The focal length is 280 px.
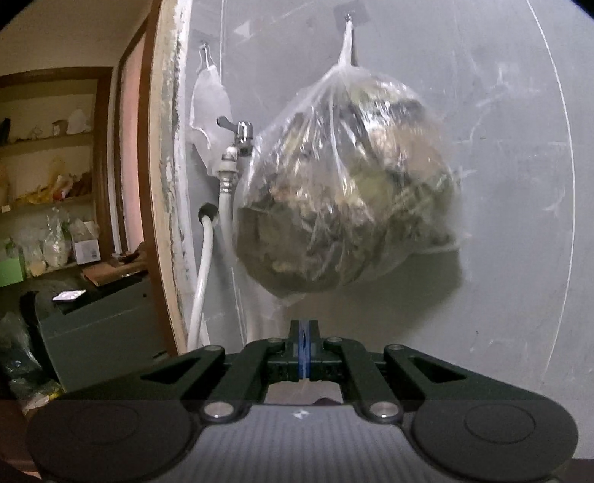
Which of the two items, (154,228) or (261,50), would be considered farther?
(154,228)

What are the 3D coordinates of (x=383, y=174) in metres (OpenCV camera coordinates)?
(0.074, -0.059, 0.230)

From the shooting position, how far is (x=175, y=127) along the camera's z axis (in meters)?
0.512

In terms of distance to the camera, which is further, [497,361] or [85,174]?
[85,174]

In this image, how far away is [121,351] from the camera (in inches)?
29.67

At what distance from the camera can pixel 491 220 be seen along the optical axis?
10.78 inches

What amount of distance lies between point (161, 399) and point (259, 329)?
0.568 metres

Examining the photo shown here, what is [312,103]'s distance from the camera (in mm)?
283

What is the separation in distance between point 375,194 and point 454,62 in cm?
22.9

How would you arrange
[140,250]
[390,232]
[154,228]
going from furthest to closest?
[140,250]
[154,228]
[390,232]

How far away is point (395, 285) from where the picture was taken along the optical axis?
0.373 metres

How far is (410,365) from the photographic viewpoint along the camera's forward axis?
0.229 feet

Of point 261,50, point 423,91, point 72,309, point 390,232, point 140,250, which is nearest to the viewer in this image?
point 390,232

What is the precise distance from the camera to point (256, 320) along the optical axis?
0.547 meters

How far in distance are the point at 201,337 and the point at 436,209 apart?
1.782 ft

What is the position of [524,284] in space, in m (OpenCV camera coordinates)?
(0.270, 0.046, 0.251)

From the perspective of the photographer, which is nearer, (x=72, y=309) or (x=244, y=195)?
(x=244, y=195)

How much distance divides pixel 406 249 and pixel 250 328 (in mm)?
387

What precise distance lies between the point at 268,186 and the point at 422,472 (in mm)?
255

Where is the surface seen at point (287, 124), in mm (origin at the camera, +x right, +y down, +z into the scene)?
(-10, -123, 280)

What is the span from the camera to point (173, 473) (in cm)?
3.0

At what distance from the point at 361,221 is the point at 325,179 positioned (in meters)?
0.052

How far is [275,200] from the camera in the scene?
26.5cm
